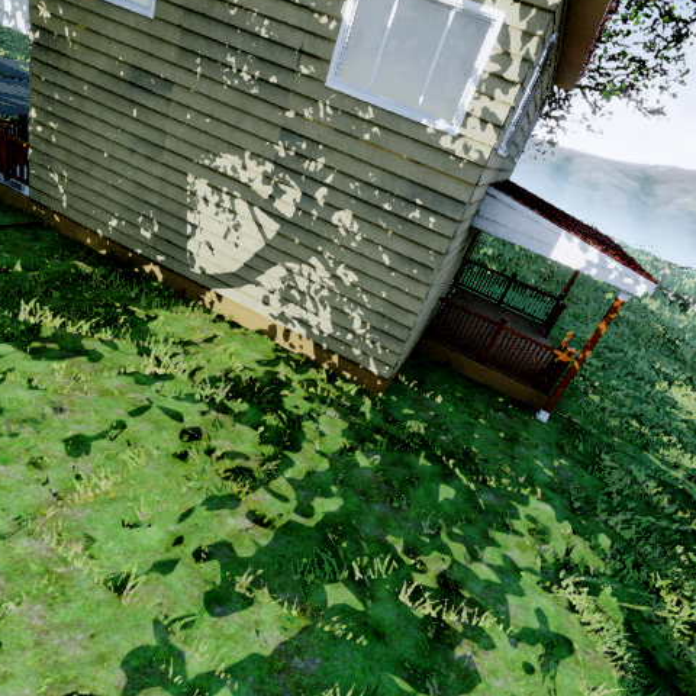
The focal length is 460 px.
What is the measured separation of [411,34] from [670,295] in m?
27.8

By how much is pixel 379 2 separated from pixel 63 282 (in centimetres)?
638

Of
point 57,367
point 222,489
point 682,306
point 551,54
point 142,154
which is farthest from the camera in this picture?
point 682,306

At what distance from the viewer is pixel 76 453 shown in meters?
4.92

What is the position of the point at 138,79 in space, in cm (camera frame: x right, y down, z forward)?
(-339, -433, 763)

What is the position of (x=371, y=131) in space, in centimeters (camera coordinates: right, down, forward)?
(34, -303, 661)

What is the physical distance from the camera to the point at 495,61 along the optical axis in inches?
229

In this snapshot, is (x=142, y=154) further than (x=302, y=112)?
Yes

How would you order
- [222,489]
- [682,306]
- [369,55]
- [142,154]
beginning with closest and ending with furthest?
[222,489]
[369,55]
[142,154]
[682,306]

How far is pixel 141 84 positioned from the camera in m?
7.64

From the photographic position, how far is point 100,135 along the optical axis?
27.1 ft

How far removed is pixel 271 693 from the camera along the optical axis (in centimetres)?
357

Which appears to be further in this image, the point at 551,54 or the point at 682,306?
the point at 682,306

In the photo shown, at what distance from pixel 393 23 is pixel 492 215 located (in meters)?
3.44

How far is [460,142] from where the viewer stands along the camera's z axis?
6255 millimetres

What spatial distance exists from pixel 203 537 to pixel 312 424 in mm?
2451

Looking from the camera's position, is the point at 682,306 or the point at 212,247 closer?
the point at 212,247

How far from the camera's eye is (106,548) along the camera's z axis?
4.14 m

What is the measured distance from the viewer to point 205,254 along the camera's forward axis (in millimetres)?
8280

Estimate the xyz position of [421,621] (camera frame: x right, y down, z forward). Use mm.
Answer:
(729, 2726, 4538)

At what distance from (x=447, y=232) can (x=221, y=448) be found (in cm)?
427

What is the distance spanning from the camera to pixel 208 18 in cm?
692

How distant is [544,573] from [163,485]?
465 centimetres
